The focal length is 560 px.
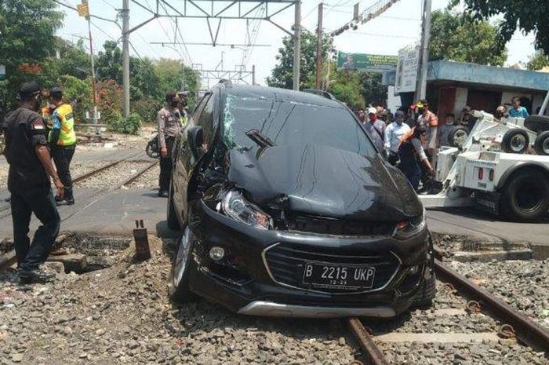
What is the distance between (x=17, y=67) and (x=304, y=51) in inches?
1052

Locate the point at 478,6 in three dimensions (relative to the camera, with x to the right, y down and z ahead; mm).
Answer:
(4555, -3932, 12633)

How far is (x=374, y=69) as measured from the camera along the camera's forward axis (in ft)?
159

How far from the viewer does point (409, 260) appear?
4020mm

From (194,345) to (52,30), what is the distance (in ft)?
77.6

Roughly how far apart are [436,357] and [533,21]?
34.7 ft

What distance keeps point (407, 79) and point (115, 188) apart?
33.2 feet

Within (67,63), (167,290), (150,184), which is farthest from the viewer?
(67,63)

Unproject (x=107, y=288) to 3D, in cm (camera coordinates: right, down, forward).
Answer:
(-149, 94, 501)

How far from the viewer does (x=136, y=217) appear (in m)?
7.86

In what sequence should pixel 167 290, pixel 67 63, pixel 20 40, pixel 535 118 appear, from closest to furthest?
1. pixel 167 290
2. pixel 535 118
3. pixel 20 40
4. pixel 67 63

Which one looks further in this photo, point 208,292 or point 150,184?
point 150,184

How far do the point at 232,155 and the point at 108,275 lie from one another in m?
1.90

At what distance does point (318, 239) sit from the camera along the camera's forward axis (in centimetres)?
372

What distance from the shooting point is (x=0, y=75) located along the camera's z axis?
56.6 feet

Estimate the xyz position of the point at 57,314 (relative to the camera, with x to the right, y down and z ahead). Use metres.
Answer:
(-1.73, 1.05, 4.51)

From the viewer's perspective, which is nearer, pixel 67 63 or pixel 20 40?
pixel 20 40

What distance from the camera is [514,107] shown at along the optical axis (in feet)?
42.4

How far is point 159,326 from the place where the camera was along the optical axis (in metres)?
4.12

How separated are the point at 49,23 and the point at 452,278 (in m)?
23.0

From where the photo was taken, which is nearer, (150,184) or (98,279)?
(98,279)

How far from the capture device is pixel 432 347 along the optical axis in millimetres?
3875

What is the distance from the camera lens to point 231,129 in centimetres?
493
